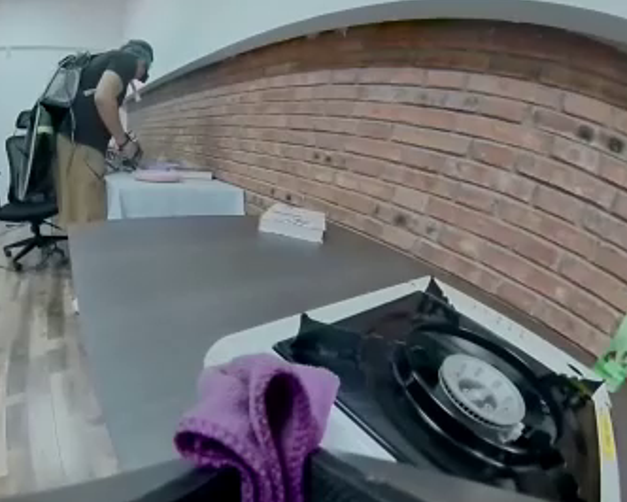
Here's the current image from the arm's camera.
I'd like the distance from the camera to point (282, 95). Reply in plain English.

Point (282, 95) has a depth from the camera of 121.1 centimetres.

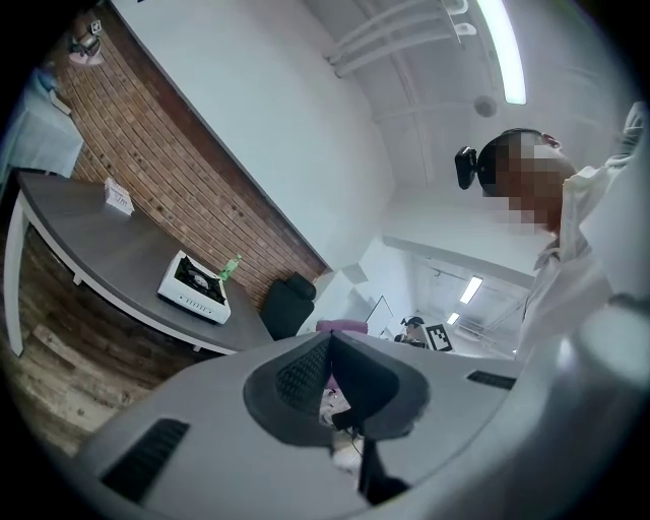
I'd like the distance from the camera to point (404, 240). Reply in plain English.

Point (404, 240) has a depth from the camera of 164.0 centimetres.

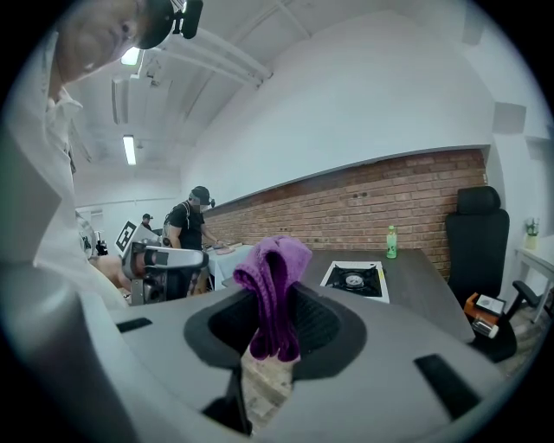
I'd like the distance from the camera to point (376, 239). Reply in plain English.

Point (376, 239) has a depth from the camera of 86.4 centimetres.

